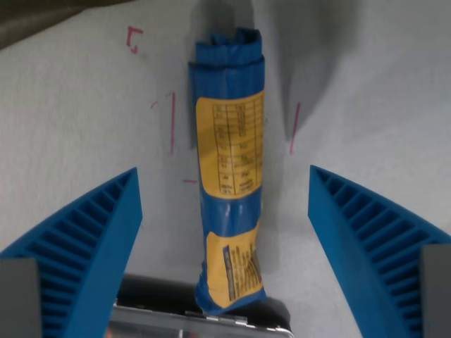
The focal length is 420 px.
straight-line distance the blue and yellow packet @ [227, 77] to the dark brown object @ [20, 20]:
3.9 inches
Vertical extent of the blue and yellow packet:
1.5 inches
